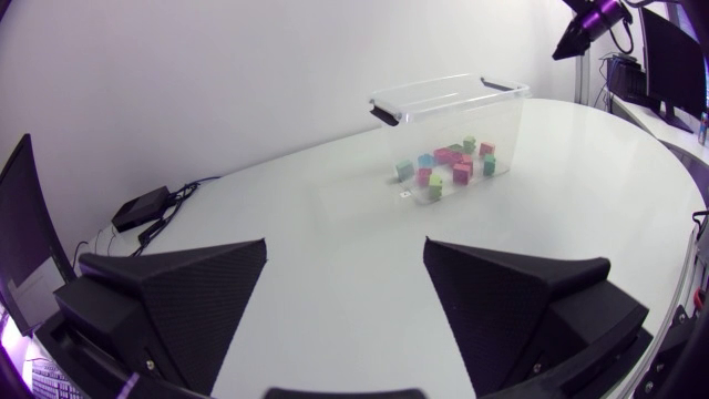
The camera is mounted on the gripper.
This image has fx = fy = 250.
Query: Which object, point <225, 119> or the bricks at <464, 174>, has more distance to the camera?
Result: point <225, 119>
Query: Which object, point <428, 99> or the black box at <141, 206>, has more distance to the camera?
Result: black box at <141, 206>
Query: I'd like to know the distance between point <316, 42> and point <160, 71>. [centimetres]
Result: 49
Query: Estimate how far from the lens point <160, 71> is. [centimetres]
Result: 56
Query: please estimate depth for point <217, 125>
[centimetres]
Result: 69
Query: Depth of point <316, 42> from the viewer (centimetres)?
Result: 64
